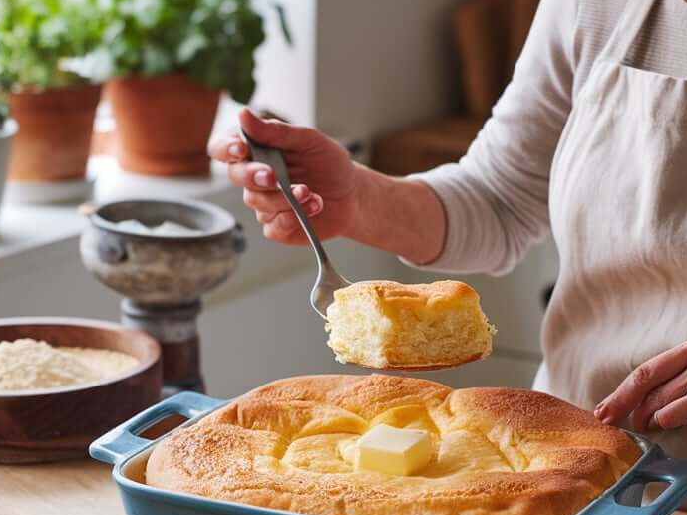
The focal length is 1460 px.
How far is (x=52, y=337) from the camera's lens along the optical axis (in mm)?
1726

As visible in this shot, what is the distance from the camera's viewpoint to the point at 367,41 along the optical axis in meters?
2.91

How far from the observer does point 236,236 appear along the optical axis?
1804mm

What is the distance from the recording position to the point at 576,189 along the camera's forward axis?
1.57 meters

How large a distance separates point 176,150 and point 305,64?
339mm

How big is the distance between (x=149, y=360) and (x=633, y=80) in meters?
0.61

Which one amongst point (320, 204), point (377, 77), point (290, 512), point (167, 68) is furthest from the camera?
point (377, 77)

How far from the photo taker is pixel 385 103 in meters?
3.01

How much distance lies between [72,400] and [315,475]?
1.43 feet

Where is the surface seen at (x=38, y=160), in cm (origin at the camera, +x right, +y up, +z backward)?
(-49, 16, -238)

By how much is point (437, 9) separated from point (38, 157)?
1.11 m

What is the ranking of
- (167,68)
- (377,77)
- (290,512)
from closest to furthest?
(290,512) → (167,68) → (377,77)

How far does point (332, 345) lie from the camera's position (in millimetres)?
1356

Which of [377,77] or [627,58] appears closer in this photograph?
[627,58]

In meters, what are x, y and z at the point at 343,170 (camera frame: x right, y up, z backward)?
(0.00, 0.09, -1.58)

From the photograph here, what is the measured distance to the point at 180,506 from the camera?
3.81 feet

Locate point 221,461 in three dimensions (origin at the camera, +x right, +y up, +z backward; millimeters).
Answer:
(-100, -168, -1208)

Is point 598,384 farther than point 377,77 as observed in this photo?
No

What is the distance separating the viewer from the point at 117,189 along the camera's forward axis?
2563 mm

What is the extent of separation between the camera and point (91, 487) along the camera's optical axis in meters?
1.52

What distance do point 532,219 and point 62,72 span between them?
3.14 feet

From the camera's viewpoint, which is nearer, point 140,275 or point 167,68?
point 140,275

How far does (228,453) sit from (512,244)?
65cm
